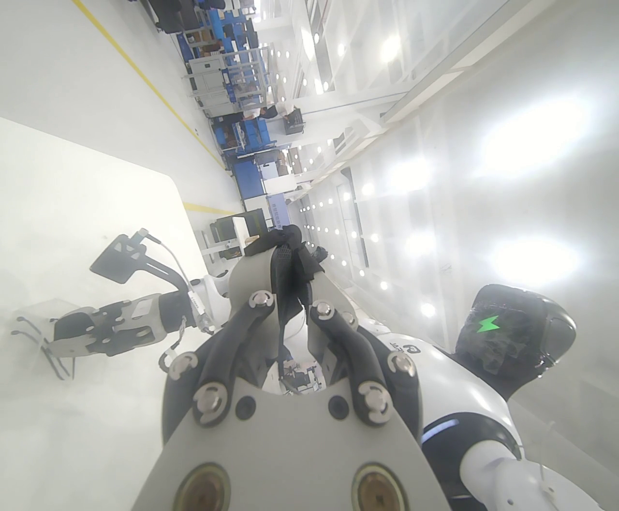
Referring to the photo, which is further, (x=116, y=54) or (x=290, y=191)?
(x=290, y=191)

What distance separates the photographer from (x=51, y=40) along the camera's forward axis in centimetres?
133.6

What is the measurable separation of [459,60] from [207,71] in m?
4.351

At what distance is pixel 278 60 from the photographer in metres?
5.117

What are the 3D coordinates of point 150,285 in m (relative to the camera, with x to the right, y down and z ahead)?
(-0.357, 0.076, 0.524)

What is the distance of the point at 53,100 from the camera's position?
49.04 inches

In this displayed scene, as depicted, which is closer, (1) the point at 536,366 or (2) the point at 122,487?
(2) the point at 122,487

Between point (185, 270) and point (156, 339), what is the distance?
48.7 centimetres

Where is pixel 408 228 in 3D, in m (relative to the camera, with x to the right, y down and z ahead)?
(2.384, -0.554, 4.641)

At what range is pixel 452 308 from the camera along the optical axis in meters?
4.033

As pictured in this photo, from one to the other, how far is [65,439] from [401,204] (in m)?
5.257

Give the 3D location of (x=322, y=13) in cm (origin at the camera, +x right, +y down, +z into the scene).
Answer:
(49.7, -476.0, 427.9)

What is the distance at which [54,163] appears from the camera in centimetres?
36.7

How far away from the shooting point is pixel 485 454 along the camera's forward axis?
1.141ft

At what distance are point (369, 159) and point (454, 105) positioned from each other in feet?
6.843

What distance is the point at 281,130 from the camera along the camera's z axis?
540.6cm

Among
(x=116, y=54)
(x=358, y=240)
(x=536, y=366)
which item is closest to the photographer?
(x=536, y=366)

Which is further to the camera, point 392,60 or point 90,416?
point 392,60

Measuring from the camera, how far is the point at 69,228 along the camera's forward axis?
0.359 meters

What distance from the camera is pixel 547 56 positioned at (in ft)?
7.952

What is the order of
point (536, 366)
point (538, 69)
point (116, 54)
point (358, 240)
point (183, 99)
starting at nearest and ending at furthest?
point (536, 366)
point (116, 54)
point (538, 69)
point (183, 99)
point (358, 240)

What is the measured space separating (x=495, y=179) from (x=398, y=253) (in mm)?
2286

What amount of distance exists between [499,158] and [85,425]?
437.2 centimetres
